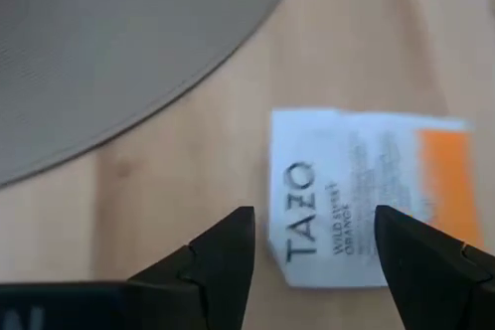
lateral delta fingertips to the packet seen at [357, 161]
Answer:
Right: 16 mm.
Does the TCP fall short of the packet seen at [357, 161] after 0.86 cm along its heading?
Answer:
Yes.
